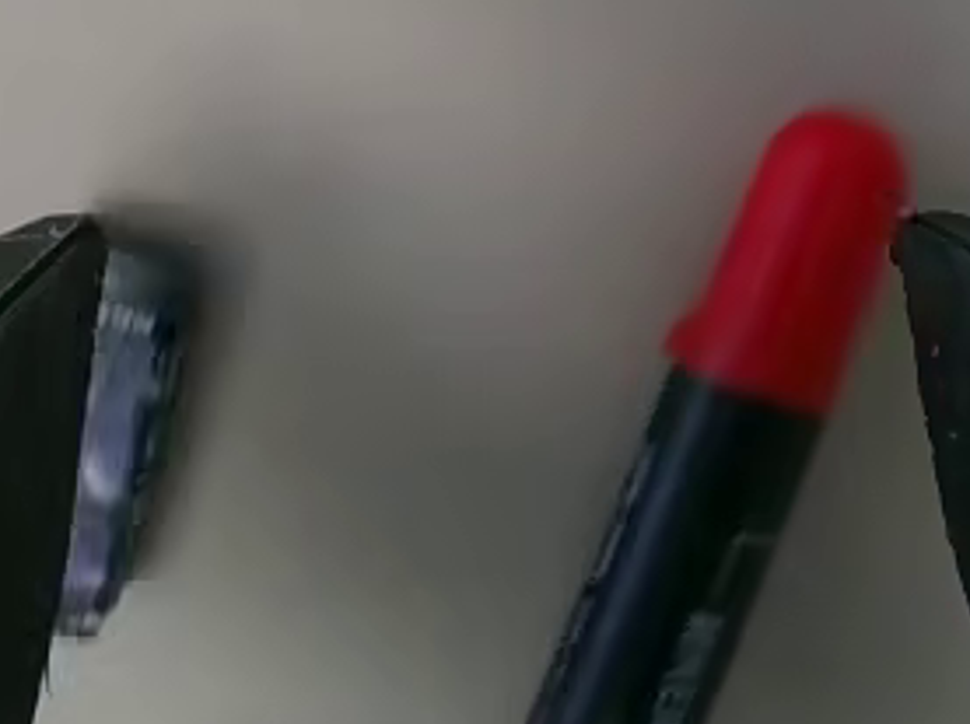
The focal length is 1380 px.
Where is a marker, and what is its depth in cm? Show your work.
Location: (758, 348)
Edges: (645, 445), (788, 501)
Size in the image = √((788 - 645)² + (501 - 445)²) = 154 px
Physical size ≈ 1.6 cm
Depth = focal length · physical size / size in the image = 1380 · 1.6 / 154 = 14.3 cm
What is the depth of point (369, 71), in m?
0.158
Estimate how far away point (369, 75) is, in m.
0.158
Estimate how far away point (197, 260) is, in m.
0.159
